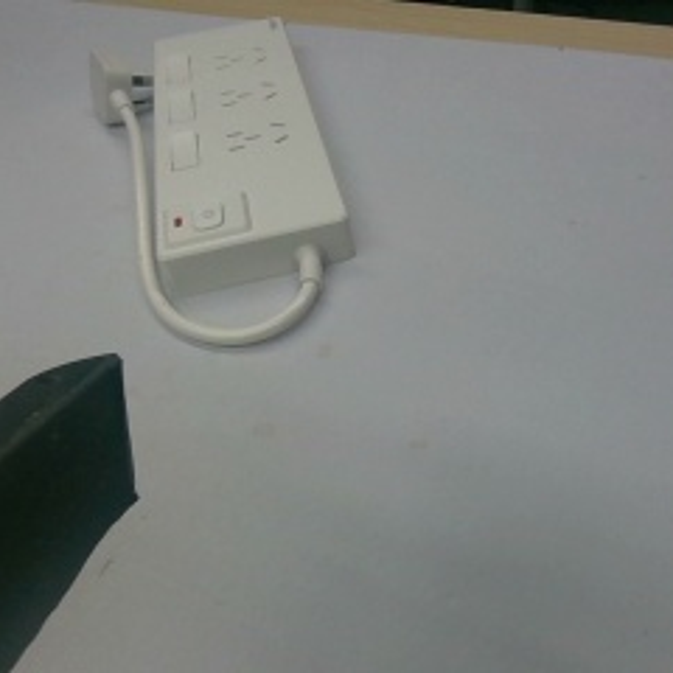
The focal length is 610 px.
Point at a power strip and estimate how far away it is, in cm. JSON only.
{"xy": [250, 200], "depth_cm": 28.1}
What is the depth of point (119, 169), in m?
0.349
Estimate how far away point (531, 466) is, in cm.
21.3
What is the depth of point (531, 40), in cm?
42.5
